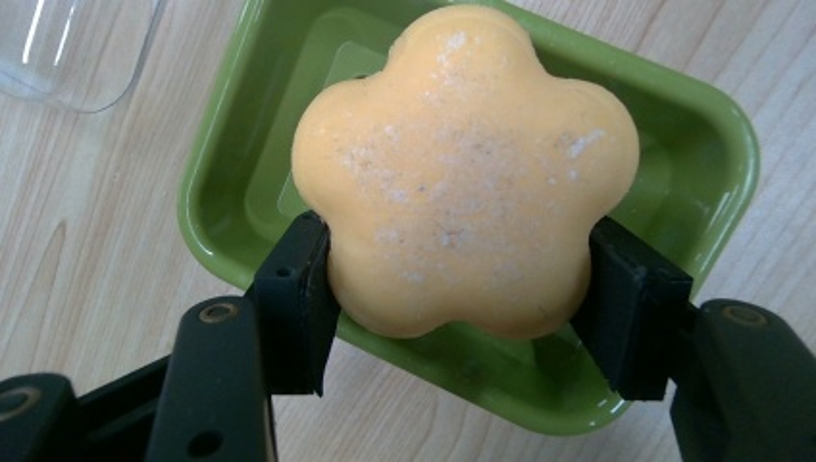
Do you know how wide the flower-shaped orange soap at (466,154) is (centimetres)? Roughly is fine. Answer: 5 cm.
